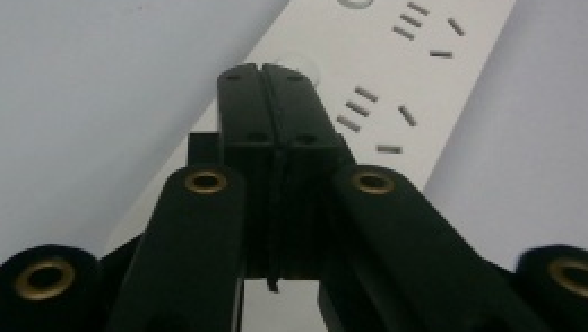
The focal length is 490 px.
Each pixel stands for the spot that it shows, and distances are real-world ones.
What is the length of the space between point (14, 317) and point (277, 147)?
0.156 ft

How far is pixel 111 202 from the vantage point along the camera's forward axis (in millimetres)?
164

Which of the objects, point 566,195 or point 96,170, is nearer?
point 96,170

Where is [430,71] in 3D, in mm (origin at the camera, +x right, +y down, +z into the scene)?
(45, -32, 170)

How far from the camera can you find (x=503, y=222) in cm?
18.7

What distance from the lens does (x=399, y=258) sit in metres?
0.065

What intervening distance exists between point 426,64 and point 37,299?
0.478ft

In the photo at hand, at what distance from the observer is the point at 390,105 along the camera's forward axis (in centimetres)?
16.3

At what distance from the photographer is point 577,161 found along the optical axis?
0.202 meters

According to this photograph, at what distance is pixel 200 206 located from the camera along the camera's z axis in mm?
72

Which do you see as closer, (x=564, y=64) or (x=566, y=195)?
(x=566, y=195)

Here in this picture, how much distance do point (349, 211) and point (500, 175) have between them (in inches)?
5.41

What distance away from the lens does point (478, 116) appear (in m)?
0.203

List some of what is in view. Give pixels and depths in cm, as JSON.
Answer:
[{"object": "strip", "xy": [412, 3], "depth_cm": 18.0}]

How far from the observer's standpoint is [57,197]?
0.531ft

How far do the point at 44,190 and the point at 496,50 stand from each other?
0.619 ft

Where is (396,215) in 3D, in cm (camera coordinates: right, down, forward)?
(1.4, 0.7, 7.4)
